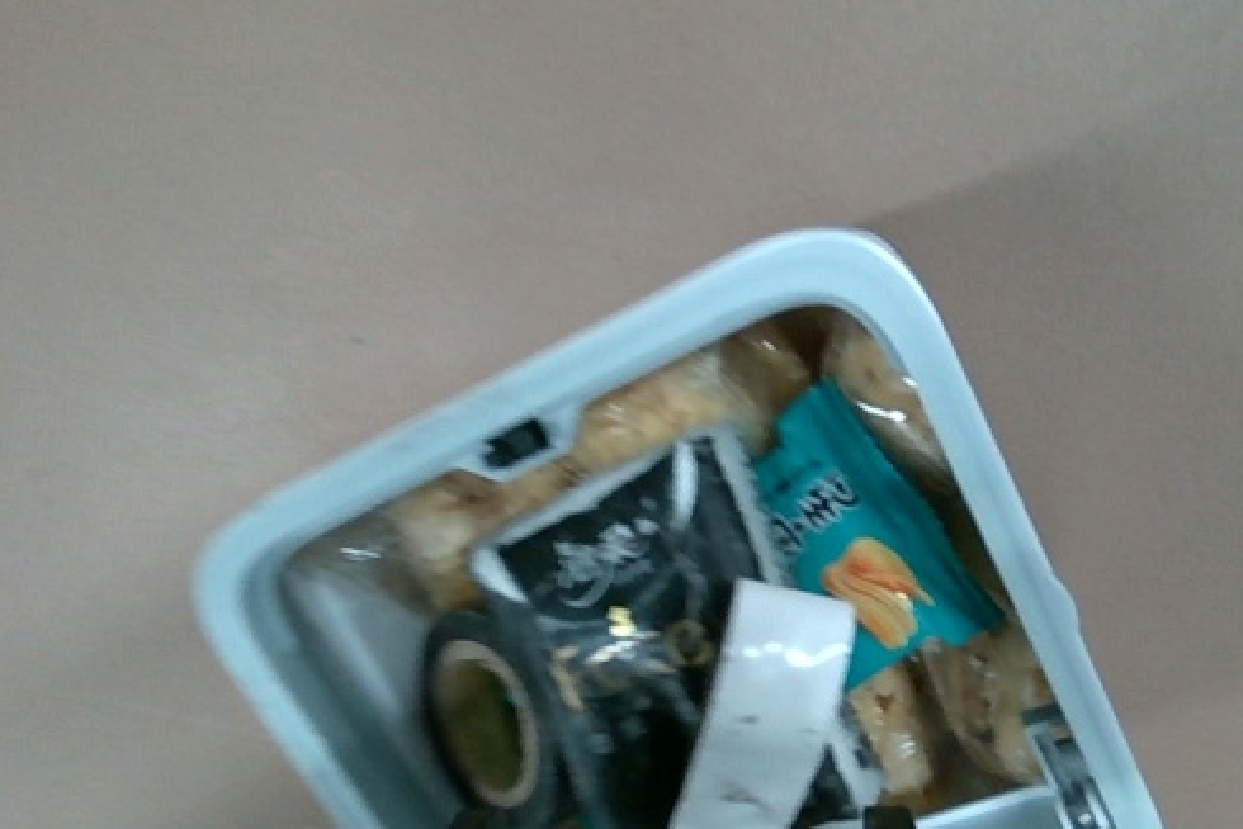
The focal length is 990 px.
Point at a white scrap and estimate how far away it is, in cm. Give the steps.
Pixel: (747, 779)
Edges: (687, 772), (800, 803)
Span in pixels = √((800 - 687)² + (803 - 772)²) = 117 px
Physical span ≈ 2.2 cm
Distance from the camera = focal length × physical span / span in pixels = 990 × 2.2 / 117 = 18.6 cm
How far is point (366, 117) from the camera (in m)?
0.274
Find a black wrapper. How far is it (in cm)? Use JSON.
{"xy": [620, 617], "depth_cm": 19.3}
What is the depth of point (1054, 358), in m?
0.270
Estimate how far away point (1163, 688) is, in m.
0.295
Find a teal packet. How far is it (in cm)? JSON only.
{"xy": [856, 546], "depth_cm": 19.1}
